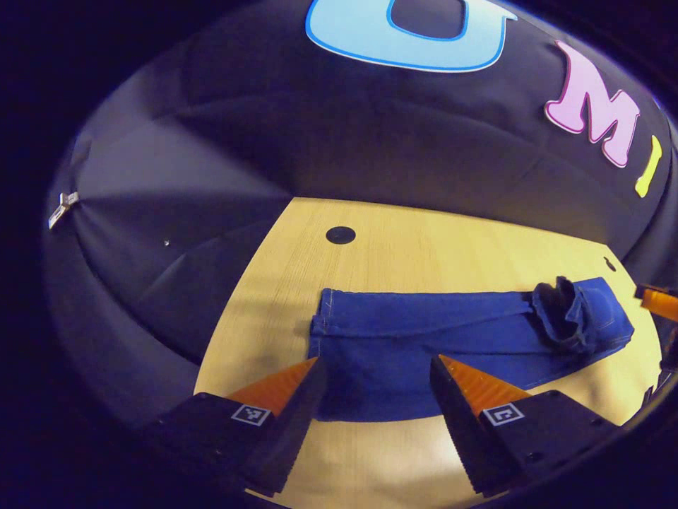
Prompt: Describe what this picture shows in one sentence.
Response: A two-fingered gripper with orange pads is over a pair of folded blue jeans on a light wooden table, with dark fabric and large colourful letters behind it.

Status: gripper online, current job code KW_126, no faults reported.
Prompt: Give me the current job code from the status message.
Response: The current job code is KW_126.

Prompt: Which object lies further away from the lens, the spot at (431, 149) or the spot at (316, 317)?
Response: spot at (431, 149)

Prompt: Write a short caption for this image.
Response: Folded jeans on a wooden table in front of a robot gripper.

Prompt: Seen from the camera, which is farther off, the wooden table at pixel (422, 240) or the point at pixel (323, 322)?
Response: wooden table

Prompt: Report the depth value at the spot at (443, 159). Use cm. Just the number.
Response: 34.1

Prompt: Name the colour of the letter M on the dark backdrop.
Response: Pink

Prompt: Please verify whether the lens is less than 30 centimetres from the spot at (443, 204). (Y/N)
Response: N

